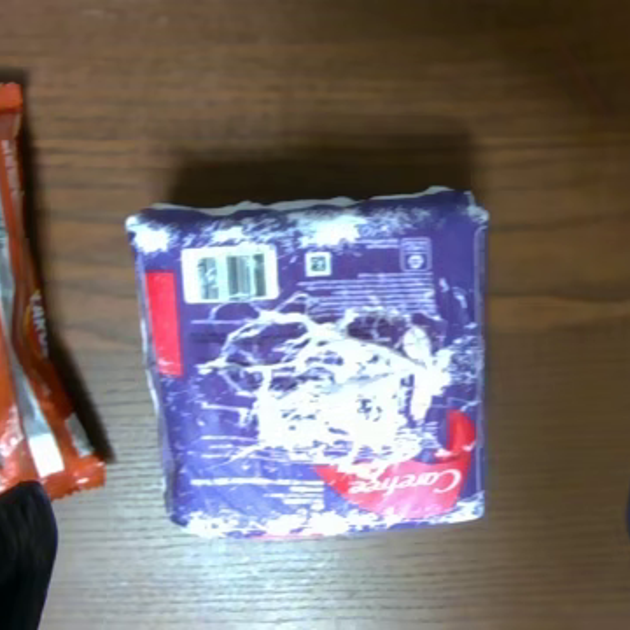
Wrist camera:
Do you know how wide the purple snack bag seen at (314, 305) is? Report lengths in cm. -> roughly 12.1 cm
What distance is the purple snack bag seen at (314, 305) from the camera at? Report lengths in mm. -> roughly 193 mm
